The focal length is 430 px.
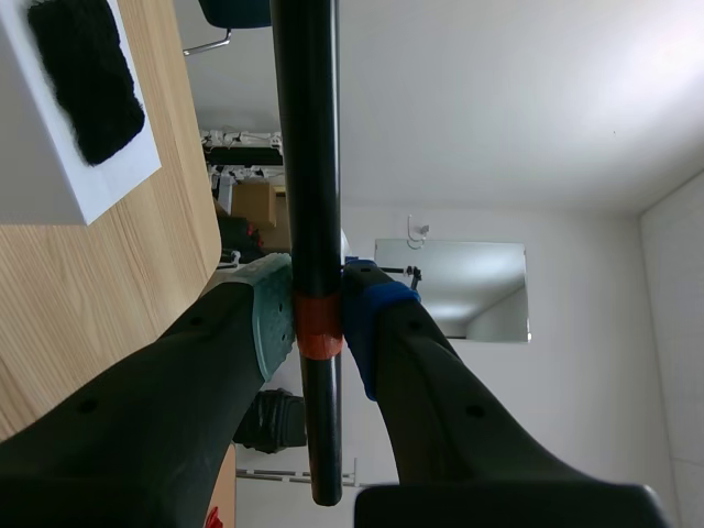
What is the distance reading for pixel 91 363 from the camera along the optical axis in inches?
16.26

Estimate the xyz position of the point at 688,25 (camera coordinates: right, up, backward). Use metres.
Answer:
(1.236, 0.887, -1.597)

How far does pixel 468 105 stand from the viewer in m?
2.00

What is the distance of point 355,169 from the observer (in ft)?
8.11

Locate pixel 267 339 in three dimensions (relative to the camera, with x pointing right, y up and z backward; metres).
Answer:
(-0.022, -0.018, -0.102)

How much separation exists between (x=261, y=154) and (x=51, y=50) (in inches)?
67.01

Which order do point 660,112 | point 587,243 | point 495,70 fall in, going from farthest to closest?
1. point 587,243
2. point 660,112
3. point 495,70

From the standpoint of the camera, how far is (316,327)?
11.0cm

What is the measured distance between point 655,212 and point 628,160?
619 mm

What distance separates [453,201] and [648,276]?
132.5cm

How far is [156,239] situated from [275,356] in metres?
0.48

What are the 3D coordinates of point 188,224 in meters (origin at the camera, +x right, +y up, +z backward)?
(-0.242, 0.052, -0.608)

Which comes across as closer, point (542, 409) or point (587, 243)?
point (542, 409)

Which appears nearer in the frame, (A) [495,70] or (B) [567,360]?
(A) [495,70]

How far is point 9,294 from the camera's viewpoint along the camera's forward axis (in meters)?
0.32

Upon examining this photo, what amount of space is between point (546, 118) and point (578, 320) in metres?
1.29

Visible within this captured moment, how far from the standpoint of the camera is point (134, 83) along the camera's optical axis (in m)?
0.32

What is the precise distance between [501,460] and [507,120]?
88.62 inches

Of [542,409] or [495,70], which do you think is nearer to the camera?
[495,70]

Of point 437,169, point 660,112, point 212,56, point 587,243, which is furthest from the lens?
point 587,243

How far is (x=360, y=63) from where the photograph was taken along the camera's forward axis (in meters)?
1.84

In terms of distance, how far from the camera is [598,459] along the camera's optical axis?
7.910 ft

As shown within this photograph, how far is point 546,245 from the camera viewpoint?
2.76 metres
